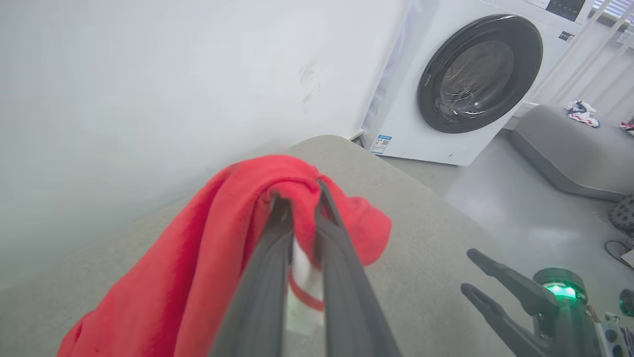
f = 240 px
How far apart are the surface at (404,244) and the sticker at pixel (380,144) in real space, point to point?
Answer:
69.5 cm
